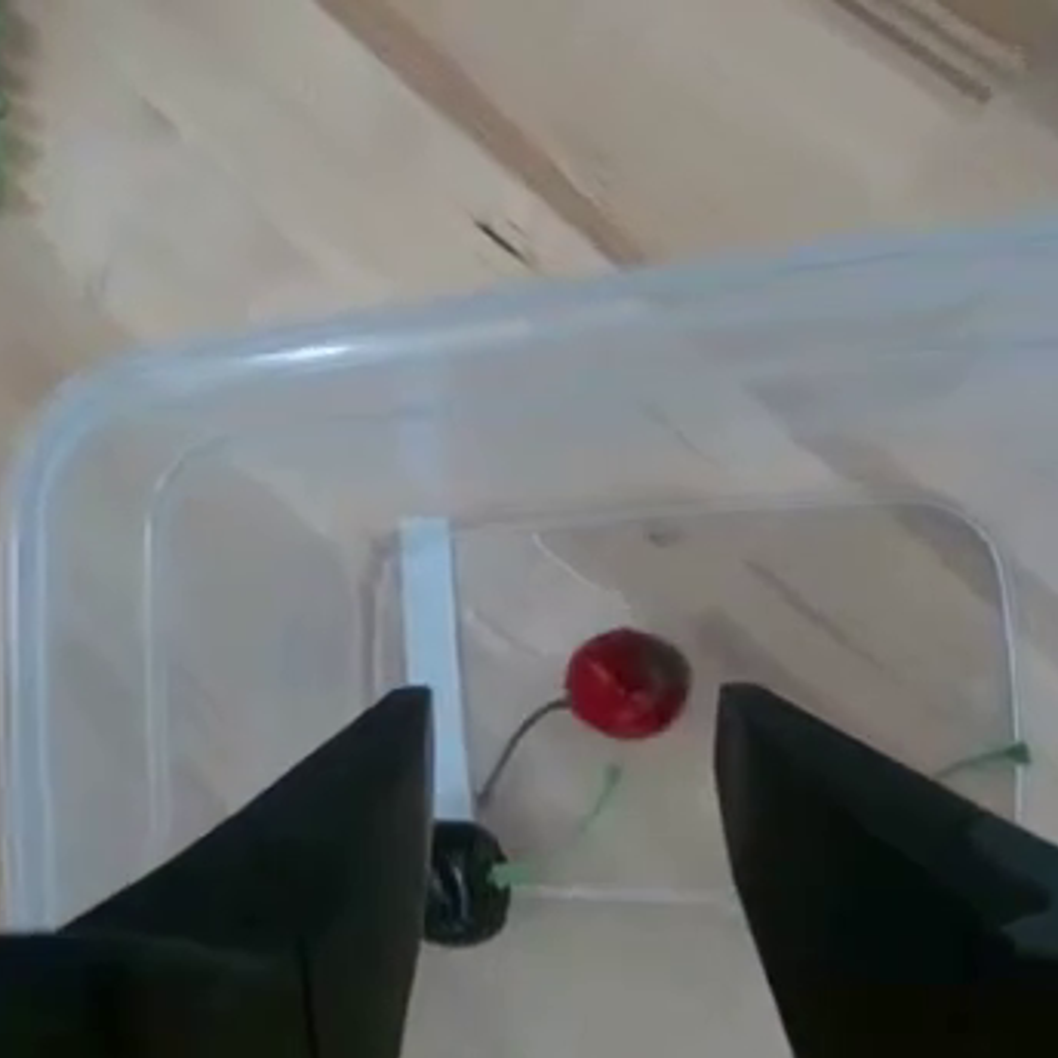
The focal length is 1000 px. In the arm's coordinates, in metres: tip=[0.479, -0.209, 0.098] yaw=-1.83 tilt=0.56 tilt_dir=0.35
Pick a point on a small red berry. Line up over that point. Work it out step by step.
Small red berry: at (625, 684)
Going straight down, the gripper lands at: (708, 690)
Error right in the image: about -0.014 m
Error up in the image: about 0.002 m
Image right, in the arm's axes = (cos(yaw), sin(yaw)) = (cos(-1.83), sin(-1.83)) = (-0.256, -0.967)
Image up, in the arm's axes = (-sin(yaw), cos(yaw)) = (0.967, -0.256)
Move = error right * image right + error up * image up = -0.014 * (-0.256, -0.967) + 0.002 * (0.967, -0.256) = (0.006, 0.013) m
New position = tip + move = (0.479, -0.209) + (0.006, 0.013) = (0.485, -0.196) m
Distance to move = sqrt(0.006^2 + 0.013^2) = 0.014 m
Already lined up (within 0.02 m)? 0.014 < 0.02, so yes
